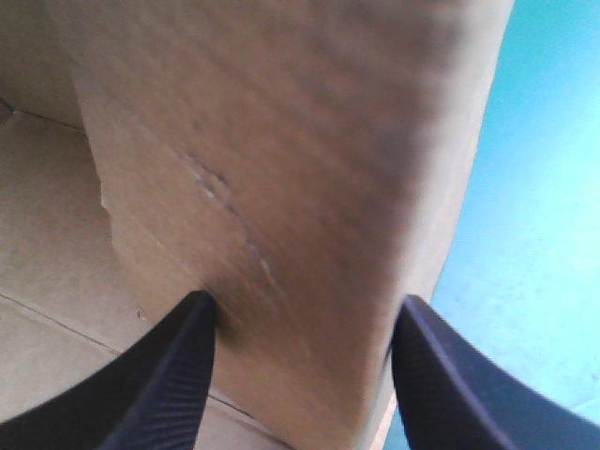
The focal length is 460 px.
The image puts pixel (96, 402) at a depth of seventy millimetres.
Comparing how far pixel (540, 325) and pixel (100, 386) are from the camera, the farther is pixel (540, 325).
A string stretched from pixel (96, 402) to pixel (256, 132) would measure fifty-one millimetres.
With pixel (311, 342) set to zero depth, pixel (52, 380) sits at eighty-eight millimetres.
